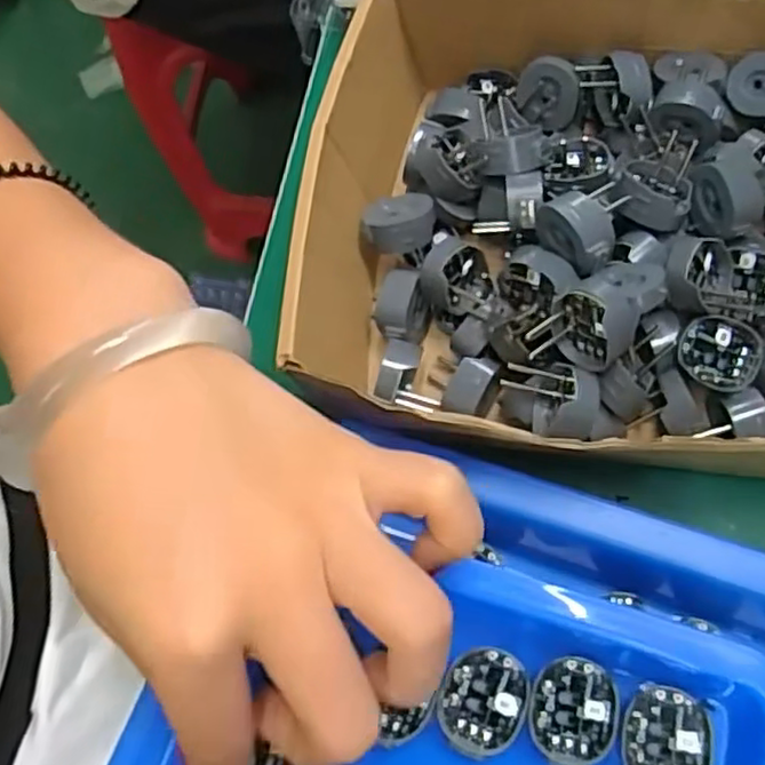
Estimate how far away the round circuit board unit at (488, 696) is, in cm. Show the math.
Opposite edges: (482, 648), (482, 758)
Physical size ≈ 3.2 cm
Apparent size = 758 − 648 = 110 px
Focal length ≈ 750 px
Depth = focal length × physical size / apparent size = 750 × 3.2 / 110 = 21.8 cm
